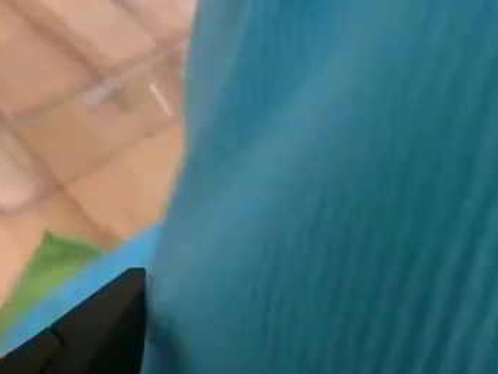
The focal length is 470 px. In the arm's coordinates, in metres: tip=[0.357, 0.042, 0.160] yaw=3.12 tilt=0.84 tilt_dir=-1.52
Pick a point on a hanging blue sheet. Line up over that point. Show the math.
Hanging blue sheet: at (378, 202)
Where the gripper would land: (230, 284)
Error right in the picture ≈ 0.021 m
Error up in the picture ≈ -0.003 m
Picture right, in the arm's axes = (cos(yaw), sin(yaw)) = (cos(3.12), sin(3.12)) = (-1.000, 0.022)
Picture up, in the arm's axes = (-sin(yaw), cos(yaw)) = (-0.022, -1.000)
Move = error right * picture right + error up * picture up = 0.021 * (-1.000, 0.022) + (-0.003) * (-0.022, -1.000) = (-0.021, 0.003) m
Goal = tip + move = (0.357, 0.042) + (-0.021, 0.003) = (0.336, 0.045) m
Distance to move = sqrt((-0.021)^2 + 0.003^2) = 0.021 m
Lined up before the move (within 0.02 m)? 0.021 >= 0.02, so no
